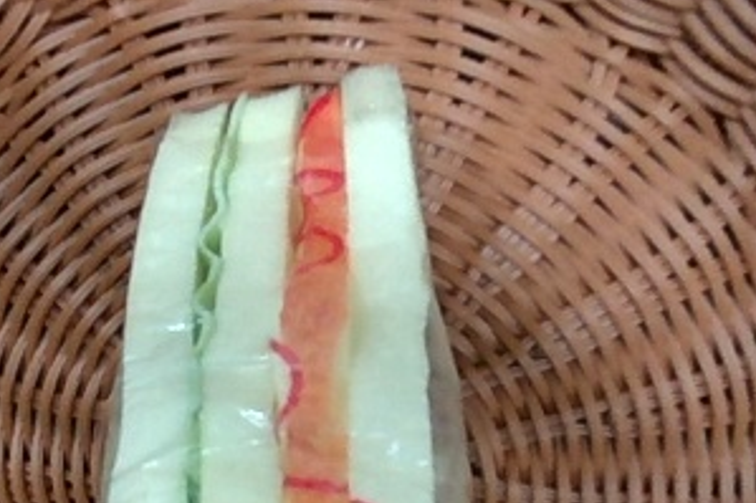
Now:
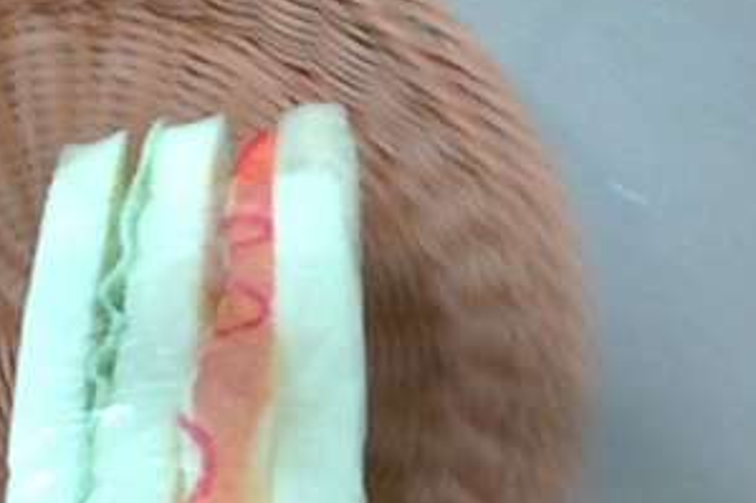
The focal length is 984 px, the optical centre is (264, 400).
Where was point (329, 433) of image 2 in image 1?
moved
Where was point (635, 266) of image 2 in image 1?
out of view
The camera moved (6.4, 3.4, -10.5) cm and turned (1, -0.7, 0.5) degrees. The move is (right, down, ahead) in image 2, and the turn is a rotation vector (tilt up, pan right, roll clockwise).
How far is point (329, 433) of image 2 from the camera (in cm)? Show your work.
Same point in image 1: it moved, so can't triangulate
Estimated depth ≈ 11.8 cm
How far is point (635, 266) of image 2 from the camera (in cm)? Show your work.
Same point in image 1: out of view, so can't triangulate
Estimated depth ≈ 30.8 cm
